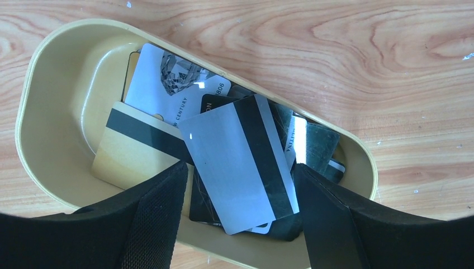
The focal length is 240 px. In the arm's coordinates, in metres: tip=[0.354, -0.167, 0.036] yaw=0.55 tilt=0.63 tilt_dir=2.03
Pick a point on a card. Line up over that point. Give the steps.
Card: pixel (231, 138)
Where the gripper would land: (240, 166)
Offset right in the image ≈ -0.006 m
Offset up in the image ≈ 0.018 m
Image right, in the arm's axes = (cos(yaw), sin(yaw)) = (cos(0.55), sin(0.55)) = (0.853, 0.523)
Image up, in the arm's axes = (-sin(yaw), cos(yaw)) = (-0.523, 0.853)
Move = offset right * image right + offset up * image up = -0.006 * (0.853, 0.523) + 0.018 * (-0.523, 0.853) = (-0.015, 0.012) m
Goal = tip + move = (0.354, -0.167) + (-0.015, 0.012) = (0.339, -0.155) m
Length of the move = sqrt((-0.015)^2 + 0.012^2) = 0.019 m
Lined up to begin with (within 0.02 m)? 0.019 < 0.02, so yes
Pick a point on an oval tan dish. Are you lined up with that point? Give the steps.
Oval tan dish: pixel (79, 59)
Where the gripper would land: (240, 166)
Offset right in the image ≈ -0.096 m
Offset up in the image ≈ 0.062 m
Image right, in the arm's axes = (cos(yaw), sin(yaw)) = (cos(0.55), sin(0.55)) = (0.853, 0.523)
Image up, in the arm's axes = (-sin(yaw), cos(yaw)) = (-0.523, 0.853)
Move = offset right * image right + offset up * image up = -0.096 * (0.853, 0.523) + 0.062 * (-0.523, 0.853) = (-0.114, 0.003) m
Goal = tip + move = (0.354, -0.167) + (-0.114, 0.003) = (0.240, -0.164) m
Length of the move = sqrt((-0.114)^2 + 0.003^2) = 0.114 m
Lined up (within 0.02 m)? 0.114 >= 0.02, so no
